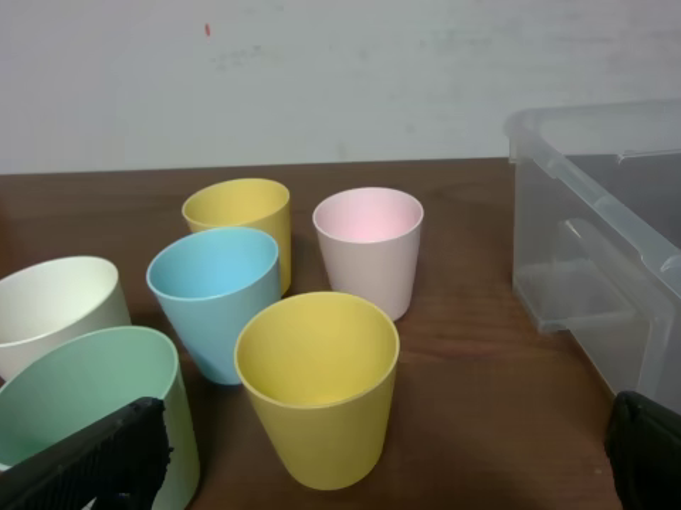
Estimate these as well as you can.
Would it be a mistake to describe the green cup at x=114, y=367 as being to the left of the yellow cup at x=319, y=344 in this photo?
no
If a caption for this image read 'the yellow cup at x=319, y=344 is on the left, the green cup at x=114, y=367 is on the right', would the caption contain an error?
yes
